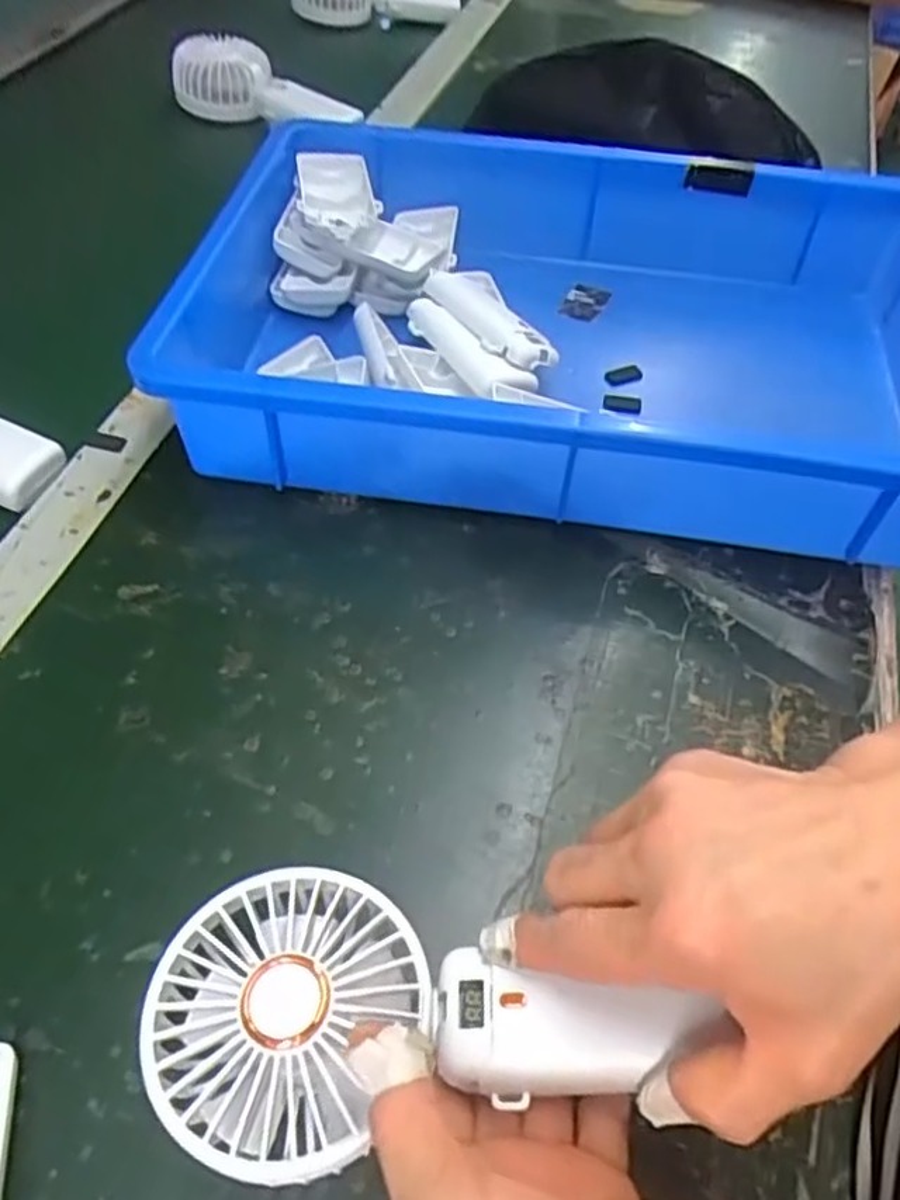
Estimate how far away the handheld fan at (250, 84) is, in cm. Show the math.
Edges: (180, 107), (357, 108)
Real size ≈ 16.2 cm
Size in the image = √((357 - 180)² + (108 - 107)²) = 177 px
Focal length ≈ 850 px
Depth = focal length × real size / size in the image = 850 × 16.2 / 177 = 77.8 cm
